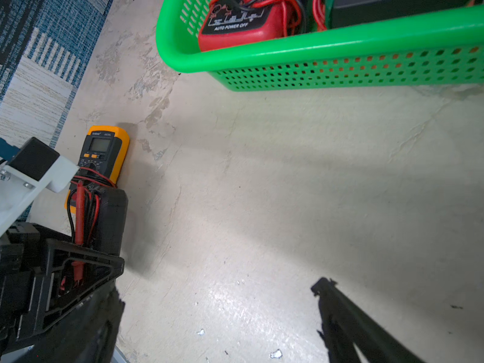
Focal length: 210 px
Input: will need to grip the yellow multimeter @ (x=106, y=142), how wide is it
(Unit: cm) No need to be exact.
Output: Around 8 cm.
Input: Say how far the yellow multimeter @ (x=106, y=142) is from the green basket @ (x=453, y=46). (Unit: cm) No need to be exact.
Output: Around 38 cm.
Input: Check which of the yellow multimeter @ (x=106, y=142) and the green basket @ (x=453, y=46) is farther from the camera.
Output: The yellow multimeter.
